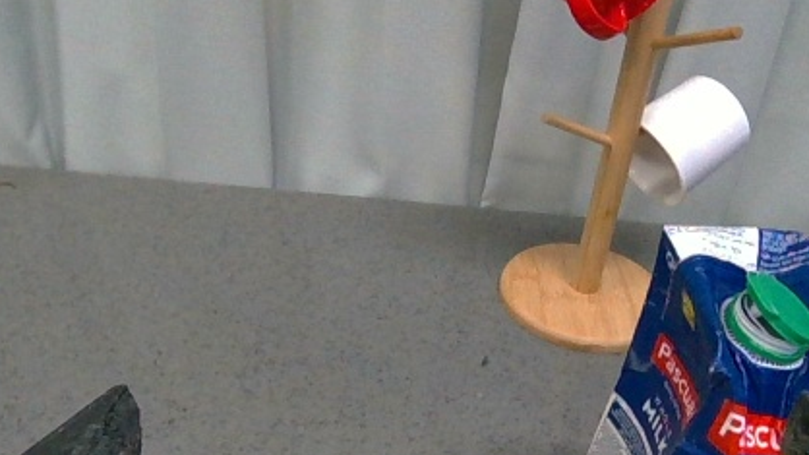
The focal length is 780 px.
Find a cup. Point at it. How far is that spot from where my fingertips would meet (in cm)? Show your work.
Where the fingertips would meet: at (462, 415), depth ≈ 10.2 cm
Cup: at (697, 126), depth ≈ 52.0 cm
Ahead = object depth - fingertip depth = 52.0 - 10.2 = 41.8 cm
Right of the fingertips ≈ 20.2 cm
Down from the fingertips ≈ -11.8 cm
Straight-line distance = √(ahead² + right² + down²) = √(41.8² + 20.2² + (-11.8)²) = 47.9 cm
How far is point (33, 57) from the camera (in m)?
0.70
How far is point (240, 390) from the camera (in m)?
0.50
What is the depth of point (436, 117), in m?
0.68
